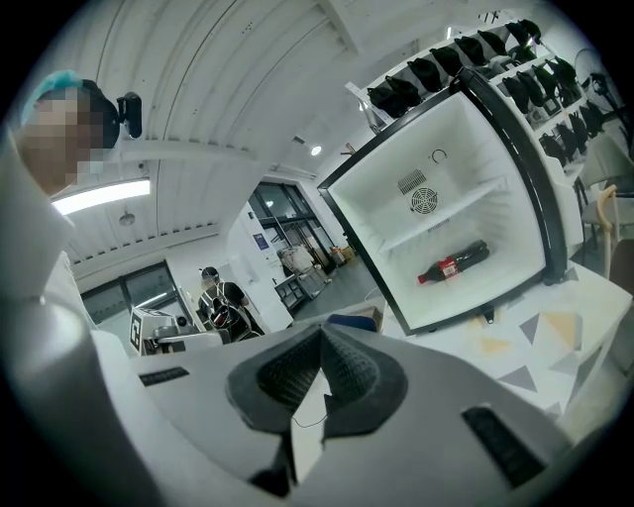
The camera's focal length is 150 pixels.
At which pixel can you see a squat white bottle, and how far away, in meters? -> I can't tell, because I don't see any squat white bottle.
How far back from the lens is the surface at (x=215, y=145)? -> Looking through the camera, the surface at (x=215, y=145) is about 1.302m away.
I need the actual distance from the surface at (x=401, y=289) to the bottle at (x=452, y=265), not the on-screen one. -> Straight-line distance, the surface at (x=401, y=289) to the bottle at (x=452, y=265): 0.186m.
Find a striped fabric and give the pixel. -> I don't see the striped fabric anywhere in the frame.
